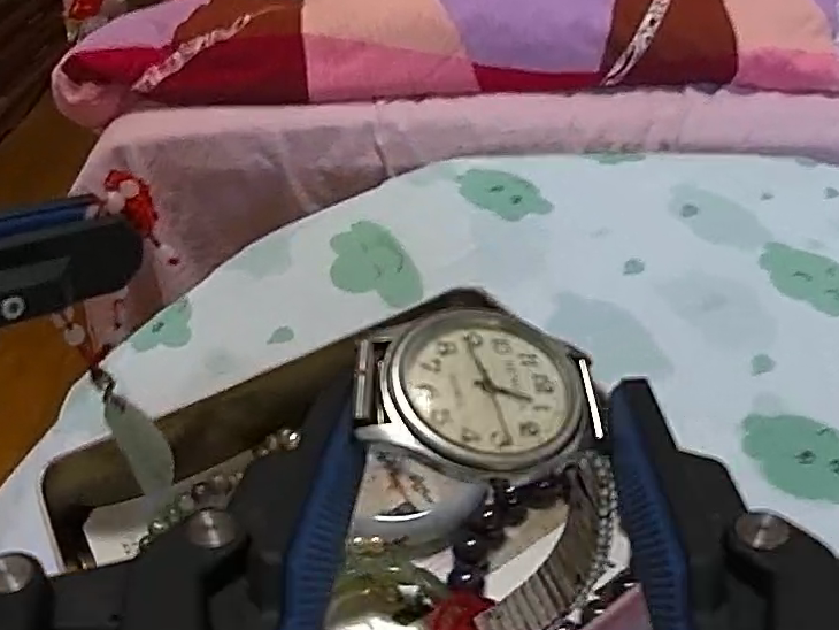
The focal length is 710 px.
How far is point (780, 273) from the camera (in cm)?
36.6
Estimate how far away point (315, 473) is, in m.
0.090
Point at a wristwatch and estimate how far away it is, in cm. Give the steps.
Pixel: (478, 396)
Opposite edges: (354, 386), (598, 404)
Apparent size = √((598 − 354)² + (404 − 386)²) = 245 px
Actual size ≈ 4.1 cm
Distance = focal length × actual size ÷ apparent size = 710 × 4.1 ÷ 245 = 11.9 cm
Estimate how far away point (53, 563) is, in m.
0.215
